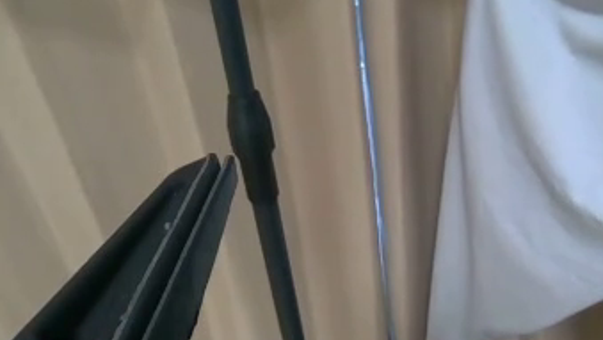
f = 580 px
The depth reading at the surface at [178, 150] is seventy-six centimetres.
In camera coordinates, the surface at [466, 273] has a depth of seventy centimetres.
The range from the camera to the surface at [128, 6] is sixty-six centimetres.
